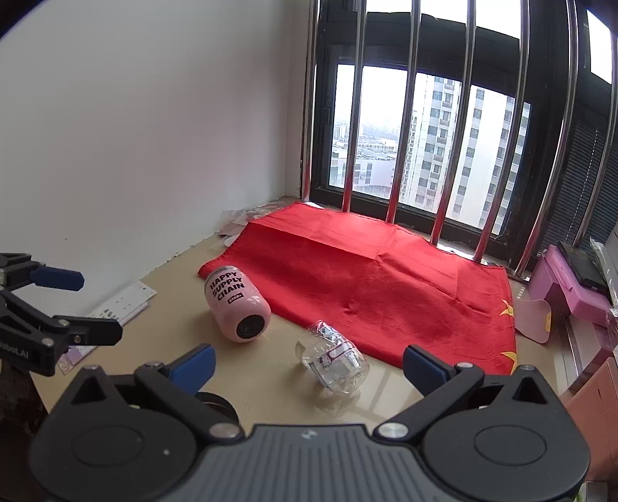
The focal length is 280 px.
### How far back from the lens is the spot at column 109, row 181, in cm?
41.6 cm

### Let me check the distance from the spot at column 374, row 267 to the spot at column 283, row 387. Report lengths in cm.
30.2 cm

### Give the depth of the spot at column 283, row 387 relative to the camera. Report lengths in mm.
382 mm

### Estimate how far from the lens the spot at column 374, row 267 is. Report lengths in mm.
563 mm

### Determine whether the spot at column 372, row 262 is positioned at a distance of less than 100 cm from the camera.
yes

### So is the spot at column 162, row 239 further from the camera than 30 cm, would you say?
yes

